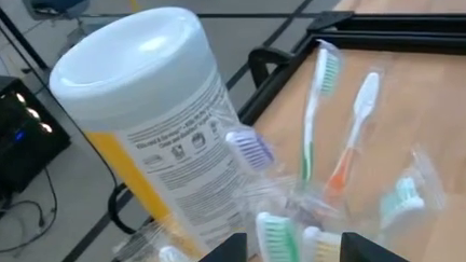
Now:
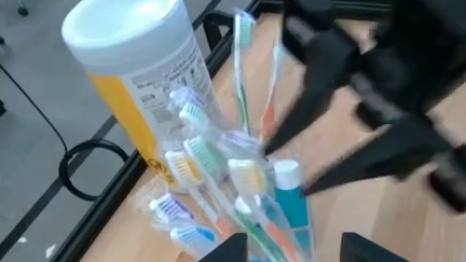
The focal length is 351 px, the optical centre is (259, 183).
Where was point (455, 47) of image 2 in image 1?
out of view
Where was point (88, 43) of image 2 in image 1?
[75, 90]
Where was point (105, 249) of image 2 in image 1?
out of view
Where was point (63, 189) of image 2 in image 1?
[110, 223]
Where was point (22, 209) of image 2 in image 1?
[73, 240]
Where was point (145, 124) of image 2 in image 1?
[152, 190]
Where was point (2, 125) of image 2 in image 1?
[66, 157]
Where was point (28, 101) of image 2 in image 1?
hidden
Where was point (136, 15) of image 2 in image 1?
[138, 53]
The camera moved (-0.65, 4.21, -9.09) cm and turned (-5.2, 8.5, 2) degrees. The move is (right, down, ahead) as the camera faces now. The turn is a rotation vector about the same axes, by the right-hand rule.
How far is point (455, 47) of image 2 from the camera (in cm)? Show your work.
Same point in image 1: out of view, so can't triangulate
Depth by eye ~ 18.0 cm
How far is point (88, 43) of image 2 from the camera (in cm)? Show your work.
Same point in image 1: (75, 90)
Lens distortion: small
With the camera's turn undone = (75, 90) rotated by (5.2, -8.5, -2) degrees = (-9, 52)
Parallax in x = -9 - 88 = -97 px
Pixels from centre = -9 - 259 = -268 px
Depth = (focal length * move right - pixels from centre * move ahead) / parallax = (351 * (-0.65) - (-268) * (-9.09)) / (-97) = (-228.15 - 2436.12) / (-97) = -2664.27 / (-97) = 27.5 cm
